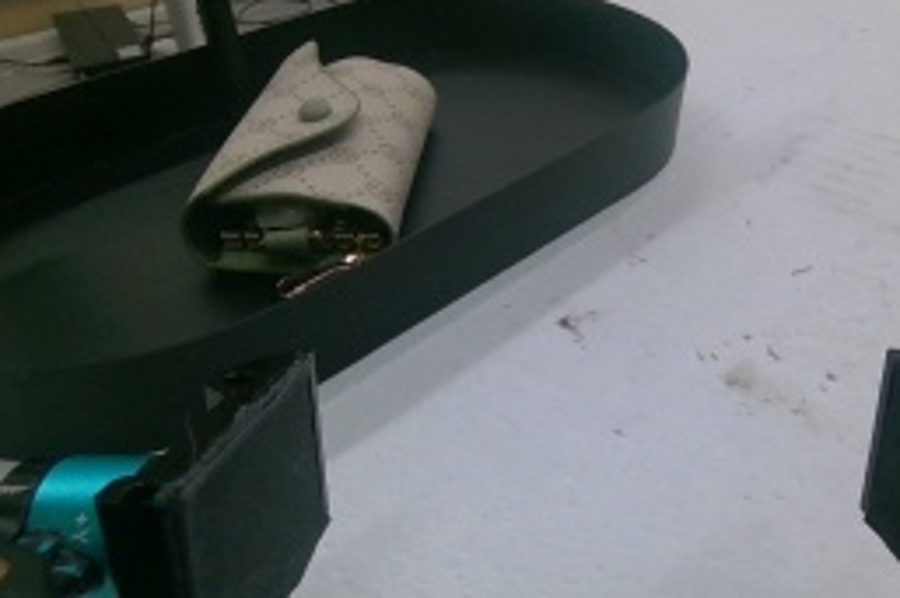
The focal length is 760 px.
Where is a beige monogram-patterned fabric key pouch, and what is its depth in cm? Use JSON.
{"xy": [295, 211], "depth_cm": 22.3}
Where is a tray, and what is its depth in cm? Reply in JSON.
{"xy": [12, 292], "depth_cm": 22.6}
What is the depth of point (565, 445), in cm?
18.7
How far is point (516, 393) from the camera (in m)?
0.200
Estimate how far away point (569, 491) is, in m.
0.177
